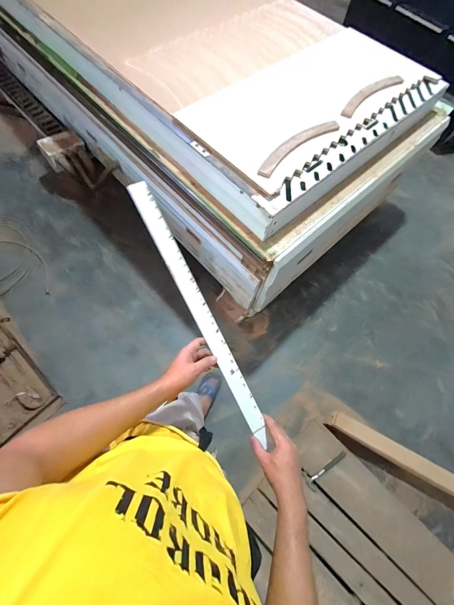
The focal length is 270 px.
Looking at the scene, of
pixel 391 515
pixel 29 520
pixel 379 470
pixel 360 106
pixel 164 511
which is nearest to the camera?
pixel 29 520

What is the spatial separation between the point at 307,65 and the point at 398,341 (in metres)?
1.551

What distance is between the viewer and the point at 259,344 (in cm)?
165.5

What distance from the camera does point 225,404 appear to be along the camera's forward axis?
1.440 m

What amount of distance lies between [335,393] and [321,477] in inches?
20.23

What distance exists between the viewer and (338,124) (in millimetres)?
1067

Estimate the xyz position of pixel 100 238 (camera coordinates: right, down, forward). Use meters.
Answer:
(-0.914, -0.465, 1.932)

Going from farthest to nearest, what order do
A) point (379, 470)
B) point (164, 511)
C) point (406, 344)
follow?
point (406, 344) → point (379, 470) → point (164, 511)

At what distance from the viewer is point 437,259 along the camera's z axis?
6.345 feet

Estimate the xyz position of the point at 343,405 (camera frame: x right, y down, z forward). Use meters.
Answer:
(0.670, 0.593, 1.535)

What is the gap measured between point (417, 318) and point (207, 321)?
1.593 metres

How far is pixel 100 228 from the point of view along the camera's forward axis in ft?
6.417

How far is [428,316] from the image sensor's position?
5.647ft

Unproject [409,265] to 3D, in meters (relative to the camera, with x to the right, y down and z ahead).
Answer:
(1.301, -0.268, 1.883)

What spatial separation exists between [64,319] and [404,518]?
2087 mm

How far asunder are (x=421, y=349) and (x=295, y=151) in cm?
141.3

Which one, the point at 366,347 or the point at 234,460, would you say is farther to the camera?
the point at 366,347

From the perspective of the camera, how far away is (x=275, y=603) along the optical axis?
16.56 inches

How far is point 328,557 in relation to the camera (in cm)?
114.7

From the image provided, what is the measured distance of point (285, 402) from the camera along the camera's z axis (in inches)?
61.57

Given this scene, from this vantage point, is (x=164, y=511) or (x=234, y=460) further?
(x=234, y=460)

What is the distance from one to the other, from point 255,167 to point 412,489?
5.565 ft

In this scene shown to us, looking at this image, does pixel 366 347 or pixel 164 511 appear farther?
pixel 366 347
